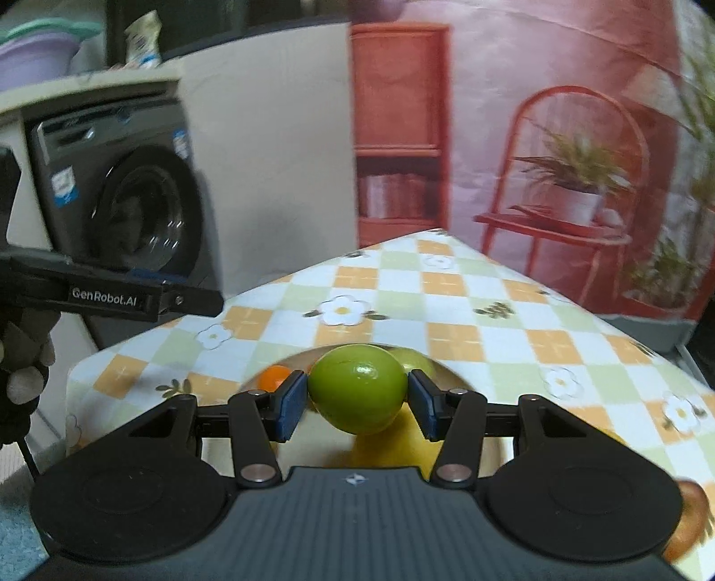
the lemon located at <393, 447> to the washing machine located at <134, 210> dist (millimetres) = 1128
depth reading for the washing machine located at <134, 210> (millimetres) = 915
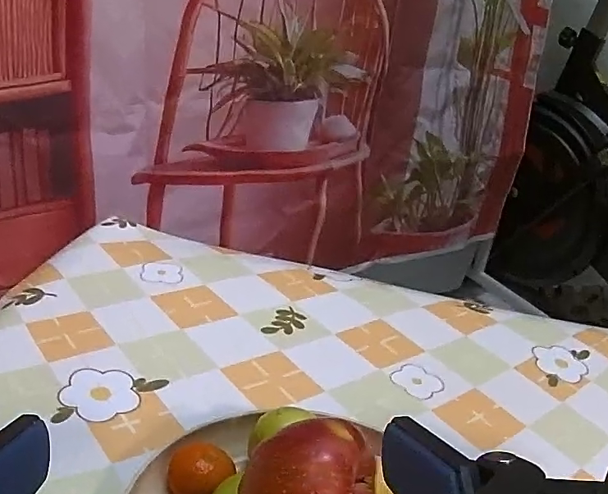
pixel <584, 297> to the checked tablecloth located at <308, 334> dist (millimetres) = 1277
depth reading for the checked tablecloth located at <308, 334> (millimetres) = 489
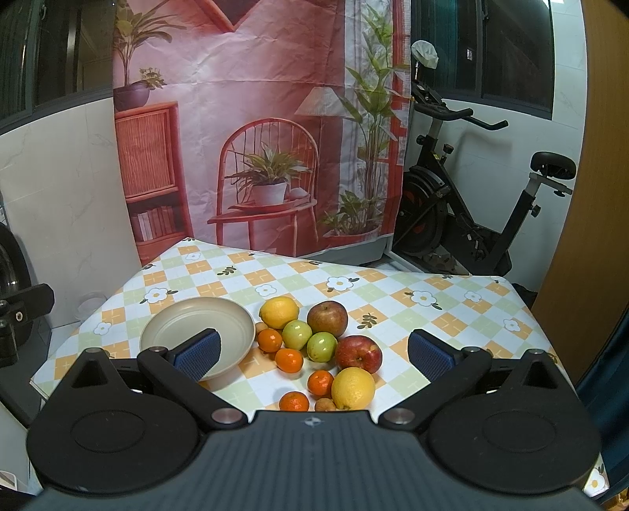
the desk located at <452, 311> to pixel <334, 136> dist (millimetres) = 856
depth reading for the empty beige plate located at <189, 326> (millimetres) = 472
